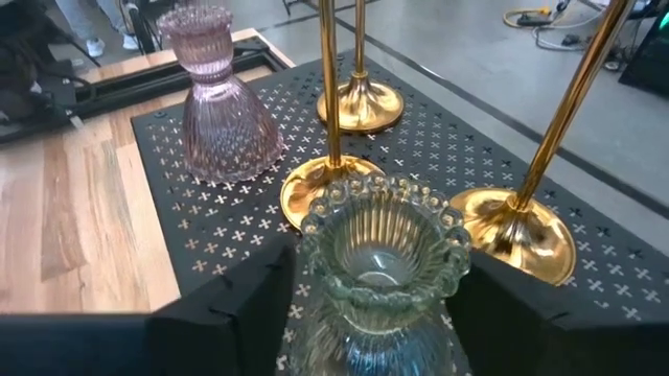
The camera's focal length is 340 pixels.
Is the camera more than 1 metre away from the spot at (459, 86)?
Yep
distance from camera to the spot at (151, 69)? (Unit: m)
0.578 metres
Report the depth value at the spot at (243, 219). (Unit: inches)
7.6 inches
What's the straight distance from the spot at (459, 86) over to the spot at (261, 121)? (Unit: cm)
204.4 centimetres
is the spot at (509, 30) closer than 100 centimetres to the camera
Nope
